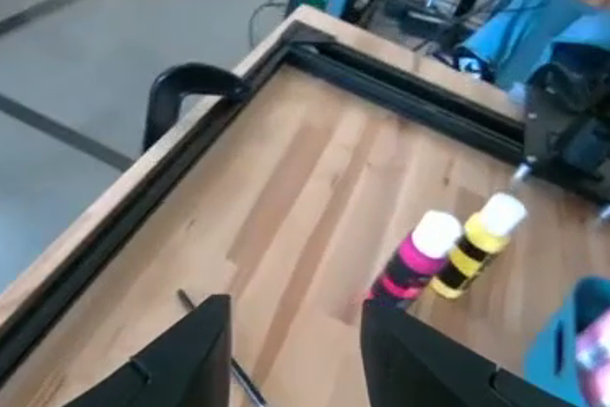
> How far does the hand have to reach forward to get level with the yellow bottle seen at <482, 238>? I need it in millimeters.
283
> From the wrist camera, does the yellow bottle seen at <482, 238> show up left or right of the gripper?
right
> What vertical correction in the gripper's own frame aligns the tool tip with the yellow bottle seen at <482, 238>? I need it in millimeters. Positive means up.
-82
